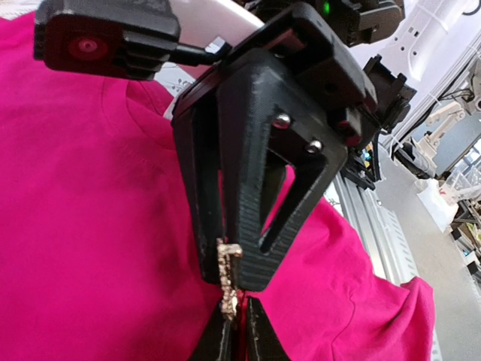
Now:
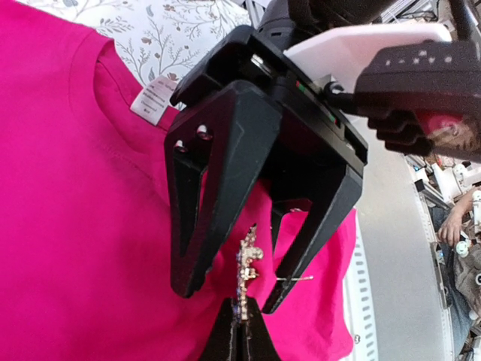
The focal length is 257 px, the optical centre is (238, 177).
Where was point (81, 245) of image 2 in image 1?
[145, 293]
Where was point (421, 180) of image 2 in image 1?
[473, 262]
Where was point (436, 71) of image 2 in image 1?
moved
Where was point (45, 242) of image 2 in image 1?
[97, 278]
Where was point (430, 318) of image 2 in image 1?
out of view
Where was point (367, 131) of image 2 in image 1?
[421, 215]
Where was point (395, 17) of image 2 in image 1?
[437, 100]
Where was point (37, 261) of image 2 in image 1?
[80, 298]
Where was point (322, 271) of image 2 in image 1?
[405, 349]
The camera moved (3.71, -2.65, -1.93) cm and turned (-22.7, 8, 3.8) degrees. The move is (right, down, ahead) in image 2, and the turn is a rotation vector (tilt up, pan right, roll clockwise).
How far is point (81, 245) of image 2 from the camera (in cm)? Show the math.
Match in image 1: (145, 293)
Lens distortion: too large to triangulate
Depth by eye ≈ 12.5 cm
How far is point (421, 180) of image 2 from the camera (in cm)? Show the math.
Match in image 1: (473, 262)
Lens distortion: too large to triangulate
Depth by eye ≈ 54.2 cm
